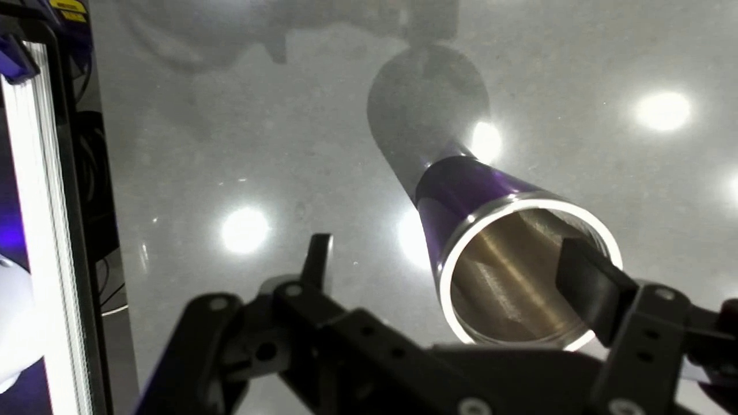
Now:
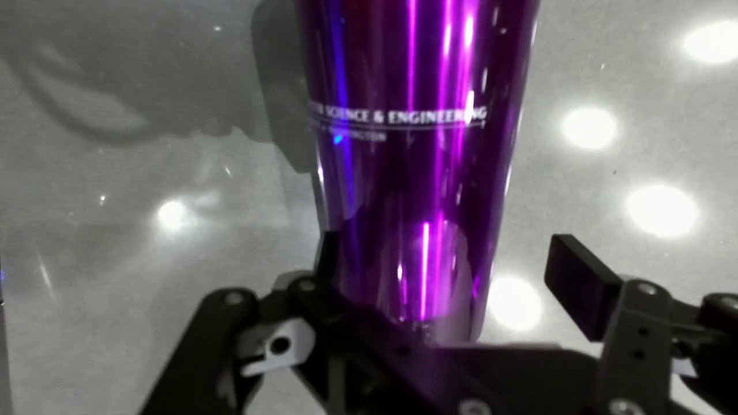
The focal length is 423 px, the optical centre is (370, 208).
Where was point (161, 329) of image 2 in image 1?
[205, 207]
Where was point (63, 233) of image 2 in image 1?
[142, 143]
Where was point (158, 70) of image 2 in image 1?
[184, 31]
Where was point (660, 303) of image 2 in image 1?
on the gripper
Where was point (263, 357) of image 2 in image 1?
on the gripper
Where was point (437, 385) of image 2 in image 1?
on the gripper
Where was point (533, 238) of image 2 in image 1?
[451, 117]
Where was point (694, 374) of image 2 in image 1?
on the gripper
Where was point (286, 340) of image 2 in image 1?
on the gripper
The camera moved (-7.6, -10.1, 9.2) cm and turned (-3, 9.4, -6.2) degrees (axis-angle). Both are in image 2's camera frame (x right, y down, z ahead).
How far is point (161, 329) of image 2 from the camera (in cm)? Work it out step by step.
In image 1: (205, 207)
Lens distortion: small
Corrected for the turn = (205, 207) rotated by (3, -9.4, 6.2) degrees = (121, 160)
Shift in y = 160 - 329 = -169 px
Pixels from centre = 160 - 208 = -48 px
Depth = (focal length * move down - pixels from centre * move ahead) / shift = (423 * (-10.1) - (-48) * 9.2) / (-169) = (-4272.3 - (-441.6)) / (-169) = -3830.7 / (-169) = 22.7 cm
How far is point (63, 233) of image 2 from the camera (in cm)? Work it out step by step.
In image 1: (142, 143)
Lens distortion: small
Corrected for the turn = (142, 143) rotated by (3, -9.4, 6.2) degrees = (51, 80)
Shift in y = 80 - 233 = -153 px
Pixels from centre = 80 - 208 = -128 px
Depth = (focal length * move down - pixels from centre * move ahead) / shift = (423 * (-10.1) - (-128) * 9.2) / (-153) = (-4272.3 - (-1177.6)) / (-153) = -3094.7 / (-153) = 20.2 cm
